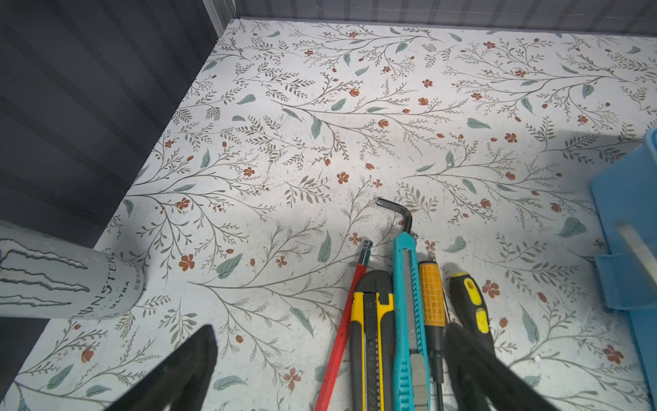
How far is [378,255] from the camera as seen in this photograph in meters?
0.259

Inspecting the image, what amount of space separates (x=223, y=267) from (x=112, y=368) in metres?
0.129

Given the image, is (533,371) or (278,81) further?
(278,81)

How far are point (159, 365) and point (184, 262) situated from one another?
227 millimetres

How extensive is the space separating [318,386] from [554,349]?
0.724 feet

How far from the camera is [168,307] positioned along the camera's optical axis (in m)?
0.247

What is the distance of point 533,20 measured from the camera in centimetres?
43.2

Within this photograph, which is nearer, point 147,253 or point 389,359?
point 389,359

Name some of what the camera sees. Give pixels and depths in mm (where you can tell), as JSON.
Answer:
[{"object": "orange-handled screwdriver", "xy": [432, 295], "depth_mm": 222}, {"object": "yellow-and-black utility knife", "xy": [373, 338], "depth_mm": 206}, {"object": "teal utility knife", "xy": [409, 312], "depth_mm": 221}, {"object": "black hex key", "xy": [396, 206], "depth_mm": 275}, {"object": "grey can", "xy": [53, 277]}]

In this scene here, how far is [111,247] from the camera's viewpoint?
0.280 m

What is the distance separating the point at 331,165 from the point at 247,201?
4.62 inches

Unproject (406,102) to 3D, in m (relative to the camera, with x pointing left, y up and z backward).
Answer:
(-0.119, 0.148, -0.353)

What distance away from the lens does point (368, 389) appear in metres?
0.194

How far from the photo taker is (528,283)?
23.7 centimetres

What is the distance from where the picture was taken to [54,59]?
26.1cm

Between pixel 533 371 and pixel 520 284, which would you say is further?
pixel 520 284

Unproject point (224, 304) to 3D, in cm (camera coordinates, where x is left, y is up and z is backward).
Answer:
(11.0, -9.8, -24.5)

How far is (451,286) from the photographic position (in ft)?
0.761
